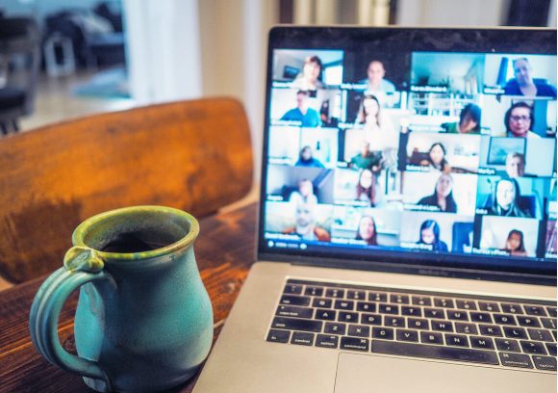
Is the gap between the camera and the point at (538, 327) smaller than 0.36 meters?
Nope.

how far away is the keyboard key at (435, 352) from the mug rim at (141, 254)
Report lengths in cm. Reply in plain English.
The vector from the mug rim at (141, 254) to the keyboard key at (435, 352) has a length of 22.9 centimeters.

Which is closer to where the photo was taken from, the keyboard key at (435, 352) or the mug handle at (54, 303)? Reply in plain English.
When the keyboard key at (435, 352) and the mug handle at (54, 303) are compared by distance to the camera, the closer is the mug handle.

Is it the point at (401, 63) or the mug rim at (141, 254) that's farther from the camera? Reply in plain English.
In terms of distance to the camera, between the point at (401, 63) and the mug rim at (141, 254) the larger belongs to the point at (401, 63).

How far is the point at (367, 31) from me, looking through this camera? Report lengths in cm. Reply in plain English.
Seen from the camera, the point at (367, 31) lies at a depth of 67.7 centimeters.

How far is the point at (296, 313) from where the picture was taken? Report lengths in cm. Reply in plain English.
The depth of the point at (296, 313) is 63.1 centimeters.

